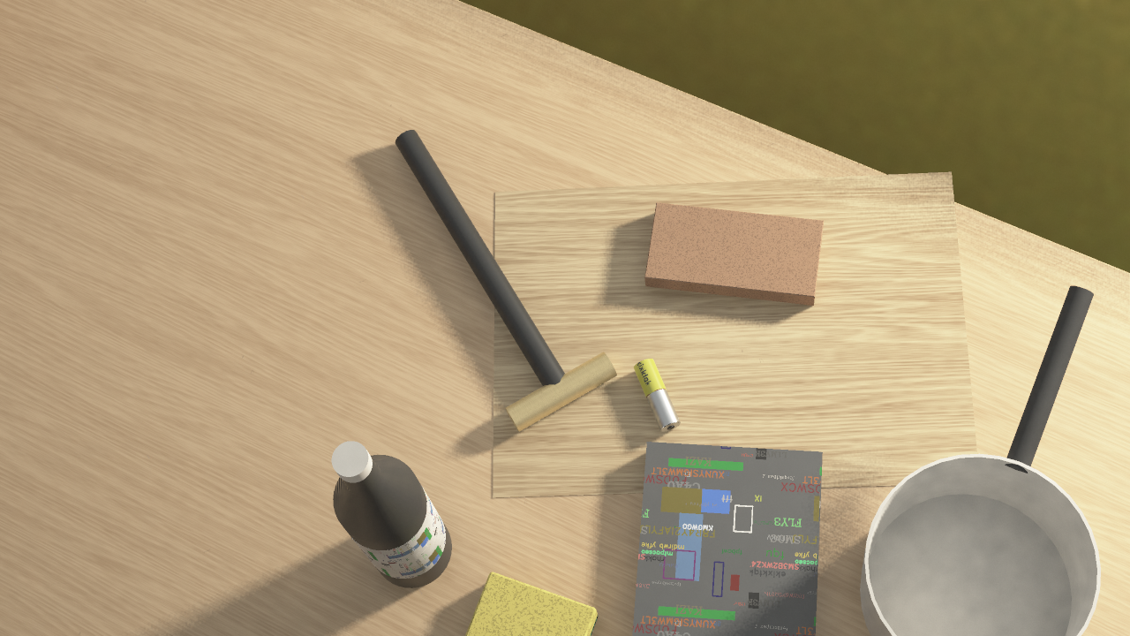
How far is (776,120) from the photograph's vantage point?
7.941 feet

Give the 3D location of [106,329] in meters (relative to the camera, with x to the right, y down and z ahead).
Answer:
(-0.466, 0.012, 1.848)

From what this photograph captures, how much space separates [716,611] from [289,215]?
603 millimetres

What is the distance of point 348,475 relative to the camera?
1.452 m

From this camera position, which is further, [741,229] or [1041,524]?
[741,229]

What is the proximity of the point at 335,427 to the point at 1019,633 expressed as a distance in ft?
2.219

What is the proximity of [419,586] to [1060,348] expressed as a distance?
0.630 m

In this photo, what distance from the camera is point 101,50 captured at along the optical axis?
6.451 ft

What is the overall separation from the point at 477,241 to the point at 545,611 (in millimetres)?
381

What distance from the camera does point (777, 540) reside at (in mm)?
1684

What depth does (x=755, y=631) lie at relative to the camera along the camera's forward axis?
1.656 meters

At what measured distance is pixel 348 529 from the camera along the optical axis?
61.14 inches

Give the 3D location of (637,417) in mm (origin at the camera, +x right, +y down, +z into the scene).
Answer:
(71, 96, 1763)

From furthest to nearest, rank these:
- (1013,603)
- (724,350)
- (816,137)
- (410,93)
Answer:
(816,137) > (410,93) > (724,350) > (1013,603)

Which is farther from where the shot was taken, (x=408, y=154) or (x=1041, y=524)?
(x=408, y=154)

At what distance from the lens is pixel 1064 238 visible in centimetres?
233.0

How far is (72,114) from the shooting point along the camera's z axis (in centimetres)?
194.1

